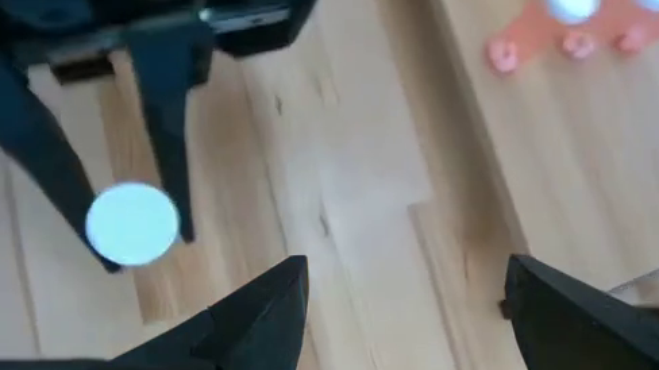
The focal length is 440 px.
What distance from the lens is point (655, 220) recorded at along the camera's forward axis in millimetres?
250

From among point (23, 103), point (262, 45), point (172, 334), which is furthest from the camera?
point (262, 45)

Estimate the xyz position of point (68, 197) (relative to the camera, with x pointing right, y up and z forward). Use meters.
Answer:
(-0.089, -0.005, 0.158)

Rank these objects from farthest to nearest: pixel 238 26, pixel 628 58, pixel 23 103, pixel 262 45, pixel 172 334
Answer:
pixel 628 58
pixel 262 45
pixel 238 26
pixel 23 103
pixel 172 334

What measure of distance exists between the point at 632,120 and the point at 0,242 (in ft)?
1.202

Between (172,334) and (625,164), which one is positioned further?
(625,164)

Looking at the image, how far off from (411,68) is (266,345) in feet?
0.840

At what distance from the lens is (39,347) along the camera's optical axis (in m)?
0.221

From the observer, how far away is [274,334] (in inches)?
3.26

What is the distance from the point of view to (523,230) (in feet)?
0.759

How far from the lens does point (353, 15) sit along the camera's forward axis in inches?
11.91

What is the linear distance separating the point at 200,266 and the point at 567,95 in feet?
0.787

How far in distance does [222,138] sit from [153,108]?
0.332 ft

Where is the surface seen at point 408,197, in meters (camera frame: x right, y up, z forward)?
(0.050, -0.008, 0.275)

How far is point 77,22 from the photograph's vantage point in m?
0.155

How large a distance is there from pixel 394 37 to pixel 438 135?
0.076 meters

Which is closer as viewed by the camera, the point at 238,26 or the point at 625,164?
the point at 238,26

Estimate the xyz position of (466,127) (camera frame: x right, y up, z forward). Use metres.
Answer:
(0.094, 0.039, 0.295)

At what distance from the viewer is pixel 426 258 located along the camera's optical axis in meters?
0.266

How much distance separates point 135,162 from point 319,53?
130 mm

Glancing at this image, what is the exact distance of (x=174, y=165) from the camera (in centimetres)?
16.9

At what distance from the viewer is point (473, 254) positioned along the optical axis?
0.272 m

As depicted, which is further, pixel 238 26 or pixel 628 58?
pixel 628 58
